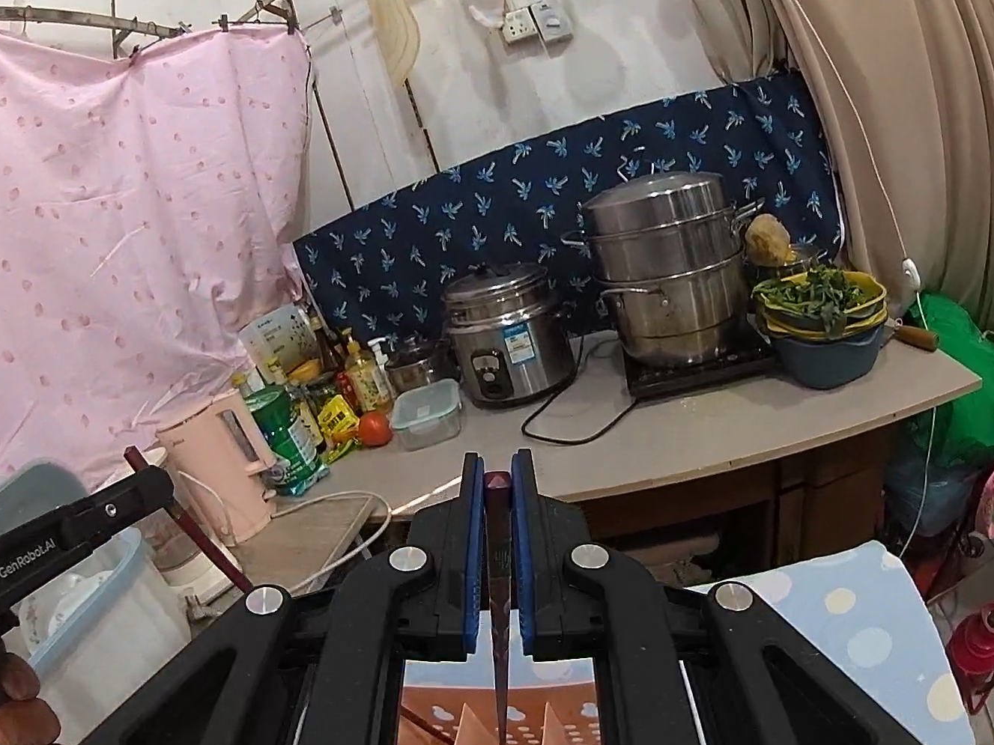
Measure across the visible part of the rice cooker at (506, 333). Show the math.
True size ≈ 22.5 cm
Endpoints: (454, 350), (560, 316)
Apparent size = √((560 - 454)² + (350 - 316)²) = 111 px
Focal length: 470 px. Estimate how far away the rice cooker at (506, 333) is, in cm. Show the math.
Distance from the camera = focal length · true size / apparent size = 470 · 22.5 / 111 = 95.3 cm
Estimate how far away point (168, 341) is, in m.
0.772
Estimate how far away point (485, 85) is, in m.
1.085
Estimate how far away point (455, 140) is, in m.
1.152
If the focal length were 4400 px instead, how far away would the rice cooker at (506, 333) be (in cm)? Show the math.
Distance from the camera = focal length · true size / apparent size = 4400 · 22.5 / 111 = 891.9 cm
